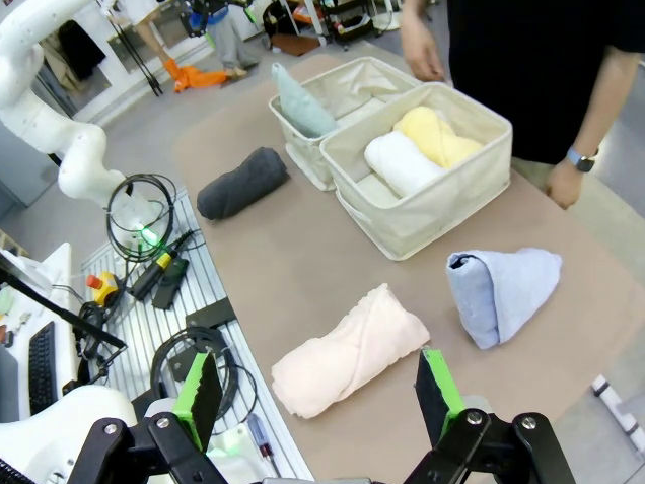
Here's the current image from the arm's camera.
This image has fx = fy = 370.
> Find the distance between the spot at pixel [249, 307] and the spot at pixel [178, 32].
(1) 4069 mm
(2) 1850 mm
1
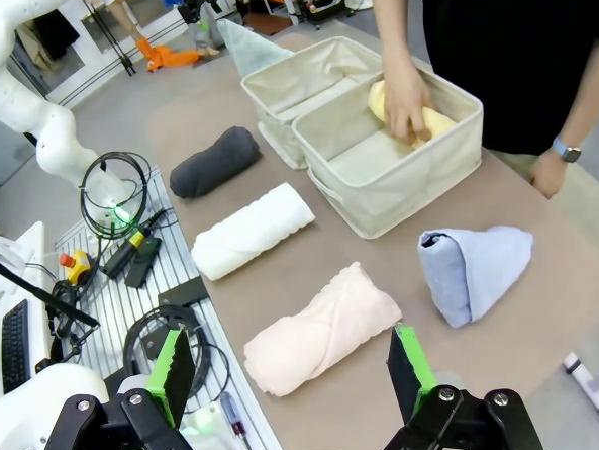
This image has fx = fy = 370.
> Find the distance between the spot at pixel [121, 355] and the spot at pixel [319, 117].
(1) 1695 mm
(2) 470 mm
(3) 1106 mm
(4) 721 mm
4
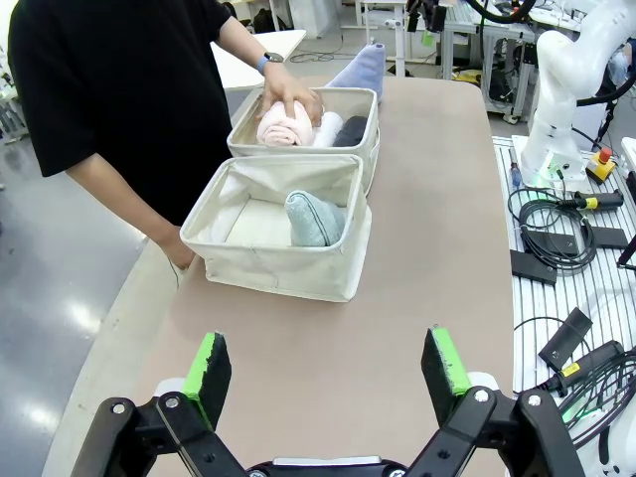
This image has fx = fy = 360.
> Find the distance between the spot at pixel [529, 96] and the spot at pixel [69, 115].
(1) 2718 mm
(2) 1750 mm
1
